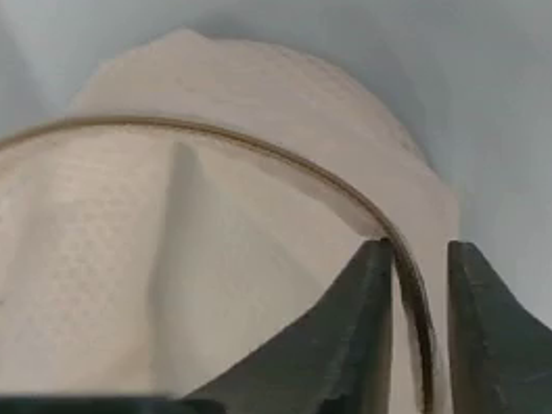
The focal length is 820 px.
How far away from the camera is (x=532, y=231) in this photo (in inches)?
9.71

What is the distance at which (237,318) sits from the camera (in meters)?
0.269

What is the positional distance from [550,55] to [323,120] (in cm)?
7.0

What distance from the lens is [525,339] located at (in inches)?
3.73

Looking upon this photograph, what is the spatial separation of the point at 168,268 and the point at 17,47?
10.6 cm

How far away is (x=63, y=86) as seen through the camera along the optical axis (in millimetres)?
306

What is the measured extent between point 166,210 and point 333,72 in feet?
0.216

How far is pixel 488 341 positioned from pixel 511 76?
0.525 feet

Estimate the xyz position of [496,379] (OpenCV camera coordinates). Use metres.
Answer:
(0.023, 0.018, 0.084)

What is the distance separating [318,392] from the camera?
8.4 centimetres

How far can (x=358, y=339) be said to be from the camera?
98 millimetres

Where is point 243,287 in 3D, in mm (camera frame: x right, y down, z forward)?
(-10, 24, 265)

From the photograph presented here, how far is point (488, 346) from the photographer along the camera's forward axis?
9.3cm

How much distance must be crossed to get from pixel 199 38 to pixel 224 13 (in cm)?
1.2

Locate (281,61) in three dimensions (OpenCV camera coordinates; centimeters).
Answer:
(0.2, -4.6, 26.0)

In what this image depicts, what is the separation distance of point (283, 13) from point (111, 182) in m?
0.075

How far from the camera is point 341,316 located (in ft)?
0.347

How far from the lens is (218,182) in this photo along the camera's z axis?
0.253 meters
